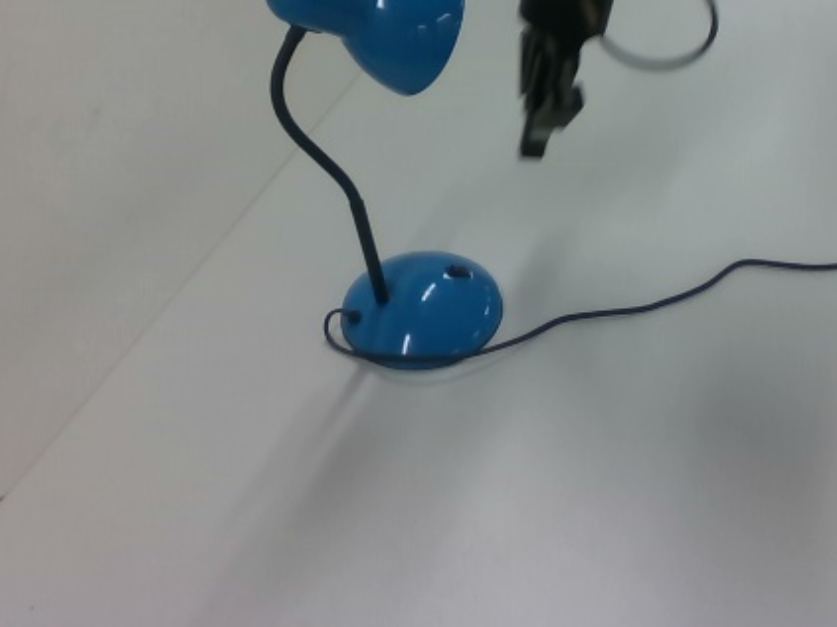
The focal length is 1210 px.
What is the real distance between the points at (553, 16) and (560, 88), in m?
0.06
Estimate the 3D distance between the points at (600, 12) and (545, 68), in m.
0.07
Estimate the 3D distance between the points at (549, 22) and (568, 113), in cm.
7.7
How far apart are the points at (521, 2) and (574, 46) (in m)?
0.06
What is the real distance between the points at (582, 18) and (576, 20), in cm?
0.5
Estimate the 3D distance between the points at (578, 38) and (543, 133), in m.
0.11
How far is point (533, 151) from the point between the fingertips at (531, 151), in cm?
1.7
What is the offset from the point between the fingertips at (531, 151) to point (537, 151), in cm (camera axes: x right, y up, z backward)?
0.5, 0.0, 1.7
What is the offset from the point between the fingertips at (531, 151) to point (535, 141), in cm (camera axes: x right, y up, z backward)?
0.3, 0.8, 2.2
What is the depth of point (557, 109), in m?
0.96
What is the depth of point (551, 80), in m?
0.97
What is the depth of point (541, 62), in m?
0.98
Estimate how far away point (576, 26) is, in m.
0.94
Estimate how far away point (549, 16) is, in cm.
94.1
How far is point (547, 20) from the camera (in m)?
0.94
